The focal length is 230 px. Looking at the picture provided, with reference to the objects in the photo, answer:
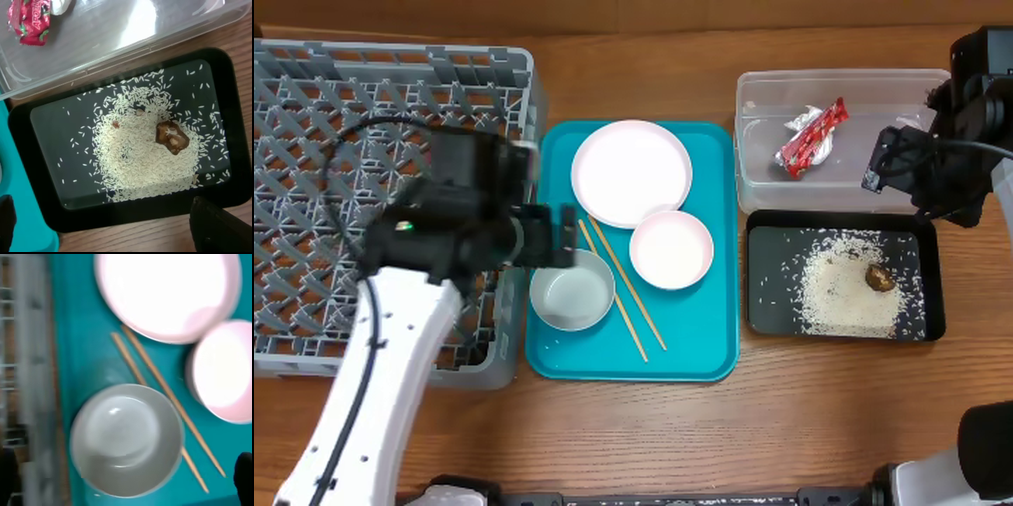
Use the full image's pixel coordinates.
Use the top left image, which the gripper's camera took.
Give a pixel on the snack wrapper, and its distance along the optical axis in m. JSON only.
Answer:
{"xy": [28, 19], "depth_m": 0.234}

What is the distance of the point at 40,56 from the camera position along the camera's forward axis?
0.959ft

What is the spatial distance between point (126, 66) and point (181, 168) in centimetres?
15.4

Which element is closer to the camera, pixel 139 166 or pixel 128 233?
pixel 139 166

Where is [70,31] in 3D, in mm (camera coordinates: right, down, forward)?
(-72, -121, 284)

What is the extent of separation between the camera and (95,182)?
33.0cm

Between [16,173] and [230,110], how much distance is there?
0.310m

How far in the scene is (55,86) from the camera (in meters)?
0.300

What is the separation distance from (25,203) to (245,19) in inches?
15.36

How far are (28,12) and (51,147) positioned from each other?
0.178m

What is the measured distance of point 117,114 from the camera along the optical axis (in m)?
0.303

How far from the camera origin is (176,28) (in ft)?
0.896

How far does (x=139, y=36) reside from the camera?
0.923 ft

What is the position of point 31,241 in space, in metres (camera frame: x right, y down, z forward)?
(-0.157, 0.192, 0.363)

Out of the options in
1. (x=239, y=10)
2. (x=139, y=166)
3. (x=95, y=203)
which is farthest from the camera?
(x=95, y=203)

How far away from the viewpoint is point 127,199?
1.090 feet

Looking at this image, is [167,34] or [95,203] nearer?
[167,34]

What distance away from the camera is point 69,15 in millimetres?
279
